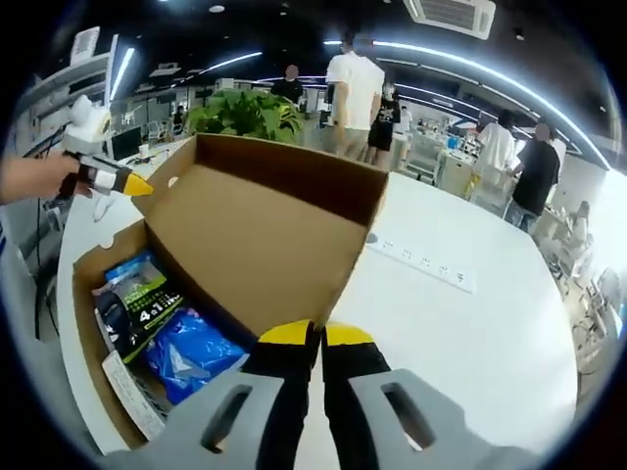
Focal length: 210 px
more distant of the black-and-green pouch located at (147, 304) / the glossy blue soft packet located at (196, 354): The black-and-green pouch
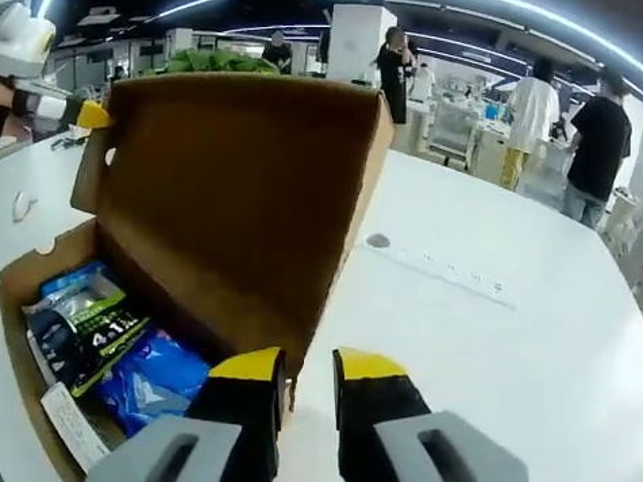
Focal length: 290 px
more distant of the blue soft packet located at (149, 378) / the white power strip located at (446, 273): The white power strip
